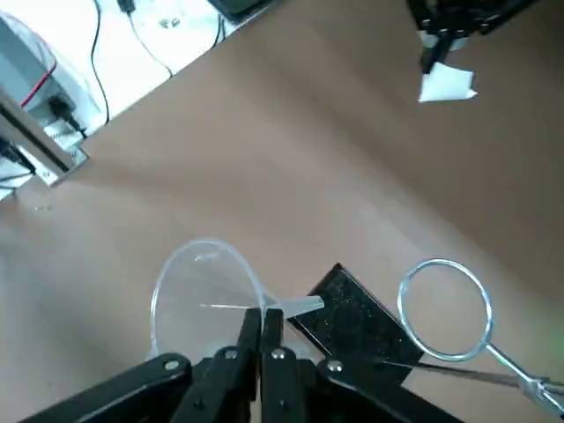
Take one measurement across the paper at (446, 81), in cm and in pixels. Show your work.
True size ≈ 3.2 cm
Edges: (446, 65), (448, 100)
Size in the image = √((448 − 446)² + (100 − 65)²) = 35 px
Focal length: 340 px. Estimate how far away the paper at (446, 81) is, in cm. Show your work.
Distance = focal length × true size / size in the image = 340 × 3.2 / 35 = 31.1 cm
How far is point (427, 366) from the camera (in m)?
0.508
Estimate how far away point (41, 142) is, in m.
0.524
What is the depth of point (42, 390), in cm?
50.2
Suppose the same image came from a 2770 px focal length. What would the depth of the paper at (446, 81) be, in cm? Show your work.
Distance = focal length × true size / size in the image = 2770 × 3.2 / 35 = 253.3 cm
